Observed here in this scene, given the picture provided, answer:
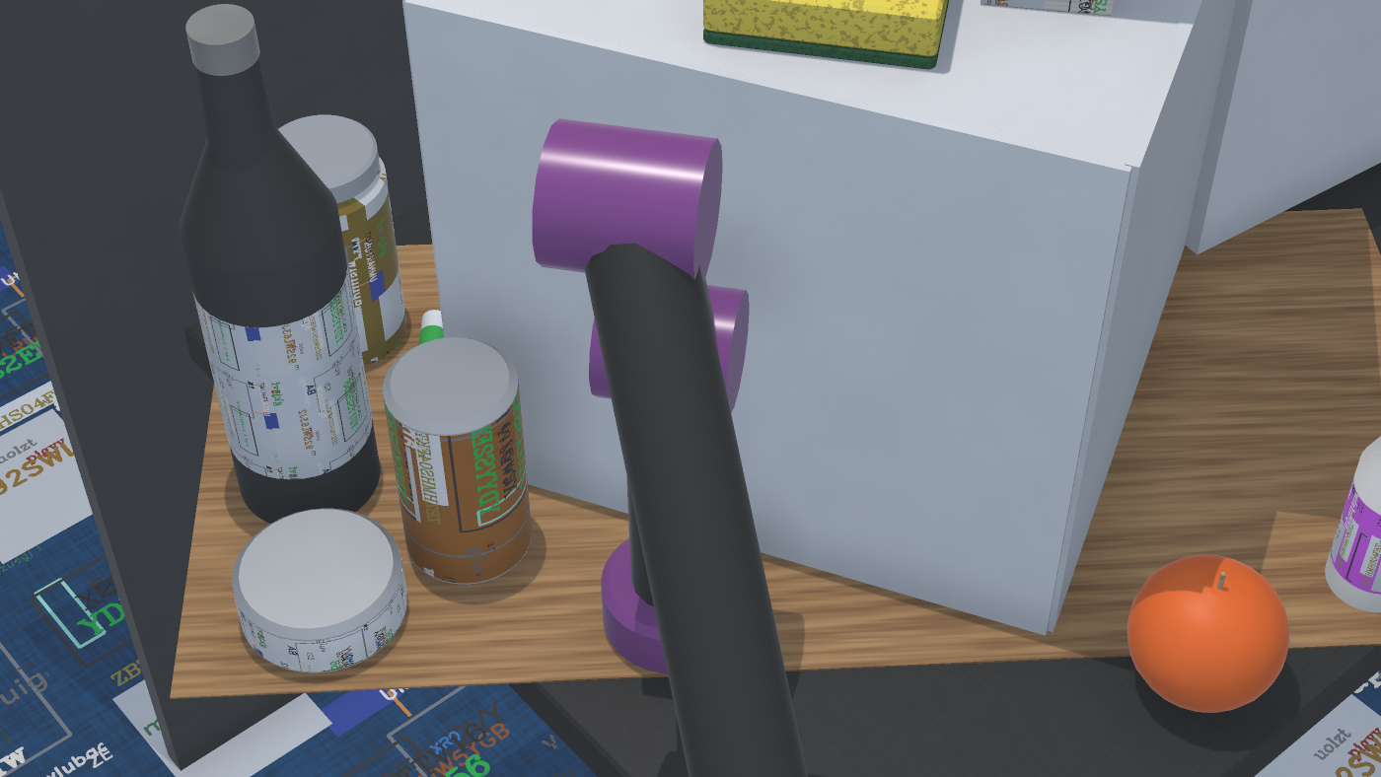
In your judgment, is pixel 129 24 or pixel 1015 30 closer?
pixel 1015 30

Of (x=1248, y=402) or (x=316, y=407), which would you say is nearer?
(x=316, y=407)

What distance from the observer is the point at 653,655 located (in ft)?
3.523

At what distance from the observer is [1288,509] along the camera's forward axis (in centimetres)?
116.0

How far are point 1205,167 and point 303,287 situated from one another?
1.748 feet

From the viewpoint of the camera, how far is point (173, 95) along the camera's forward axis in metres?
1.450

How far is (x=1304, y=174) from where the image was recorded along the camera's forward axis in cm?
130.6

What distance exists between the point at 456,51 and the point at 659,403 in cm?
25.6

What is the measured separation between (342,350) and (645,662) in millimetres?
216

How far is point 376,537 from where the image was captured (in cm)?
110.4

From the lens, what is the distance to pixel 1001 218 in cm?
92.3

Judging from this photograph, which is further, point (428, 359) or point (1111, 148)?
point (428, 359)

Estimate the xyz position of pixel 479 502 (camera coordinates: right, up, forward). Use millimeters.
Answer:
(-104, -56, 1080)

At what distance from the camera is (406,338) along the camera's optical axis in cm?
125.3

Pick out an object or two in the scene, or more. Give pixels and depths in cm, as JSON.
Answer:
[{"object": "bottle", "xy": [272, 292], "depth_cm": 103.1}]

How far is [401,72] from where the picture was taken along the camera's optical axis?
157.9 centimetres

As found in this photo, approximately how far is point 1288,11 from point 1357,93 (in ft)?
0.398

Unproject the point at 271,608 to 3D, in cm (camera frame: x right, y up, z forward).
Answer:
(-20.6, -10.9, 107.3)
